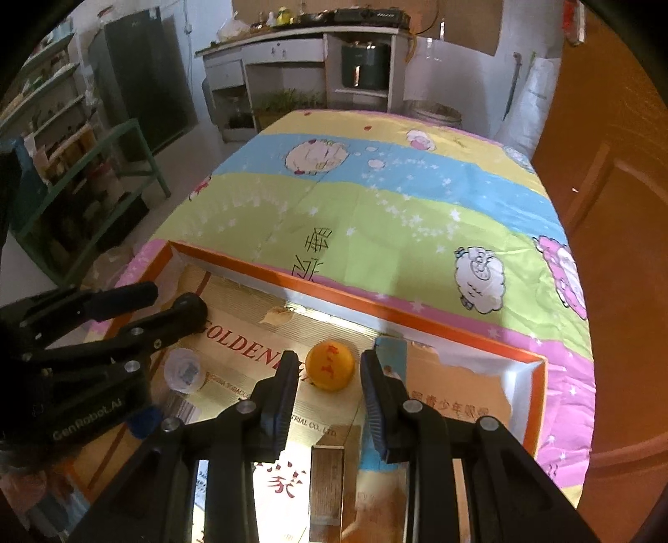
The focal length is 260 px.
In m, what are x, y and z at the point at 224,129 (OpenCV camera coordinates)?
(-0.780, -1.180, 1.466)

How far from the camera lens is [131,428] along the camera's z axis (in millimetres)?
120

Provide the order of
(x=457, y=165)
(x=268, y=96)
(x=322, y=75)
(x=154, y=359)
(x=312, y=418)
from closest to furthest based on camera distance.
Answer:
(x=312, y=418)
(x=154, y=359)
(x=457, y=165)
(x=322, y=75)
(x=268, y=96)

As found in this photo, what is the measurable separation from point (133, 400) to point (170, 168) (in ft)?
6.504

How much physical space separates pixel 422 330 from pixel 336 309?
0.056m

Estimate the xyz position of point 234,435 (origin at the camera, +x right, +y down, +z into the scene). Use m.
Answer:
(-0.029, 0.042, 0.062)

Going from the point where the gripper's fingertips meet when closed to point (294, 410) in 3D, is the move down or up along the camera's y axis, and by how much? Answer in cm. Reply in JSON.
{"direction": "down", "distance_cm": 3.6}

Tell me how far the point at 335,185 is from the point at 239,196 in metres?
0.112

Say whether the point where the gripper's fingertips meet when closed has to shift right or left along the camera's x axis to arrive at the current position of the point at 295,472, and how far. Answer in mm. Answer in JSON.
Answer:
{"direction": "left", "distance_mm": 23}

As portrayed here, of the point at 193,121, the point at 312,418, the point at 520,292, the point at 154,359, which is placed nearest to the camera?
the point at 312,418

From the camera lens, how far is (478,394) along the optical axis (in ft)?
0.459

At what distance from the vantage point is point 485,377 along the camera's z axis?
0.145 metres

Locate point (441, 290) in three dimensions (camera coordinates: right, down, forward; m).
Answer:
(0.086, -0.001, 0.189)

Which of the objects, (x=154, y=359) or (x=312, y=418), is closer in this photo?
(x=312, y=418)

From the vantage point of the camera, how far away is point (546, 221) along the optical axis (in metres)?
0.237

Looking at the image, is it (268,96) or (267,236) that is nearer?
(267,236)

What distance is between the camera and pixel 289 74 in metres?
1.192

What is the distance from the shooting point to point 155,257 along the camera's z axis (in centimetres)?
17.8

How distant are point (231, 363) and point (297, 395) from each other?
5.2 centimetres

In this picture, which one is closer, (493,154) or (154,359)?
(154,359)

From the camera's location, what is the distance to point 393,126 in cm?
36.6

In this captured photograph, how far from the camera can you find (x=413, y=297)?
186 mm

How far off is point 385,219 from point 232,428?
0.215 metres

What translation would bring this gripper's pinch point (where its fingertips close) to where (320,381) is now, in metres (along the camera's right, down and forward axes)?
(-0.008, 0.017, 0.017)

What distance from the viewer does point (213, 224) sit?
0.247 m

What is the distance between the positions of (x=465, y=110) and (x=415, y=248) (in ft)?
5.397

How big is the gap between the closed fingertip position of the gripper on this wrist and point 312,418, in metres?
0.044
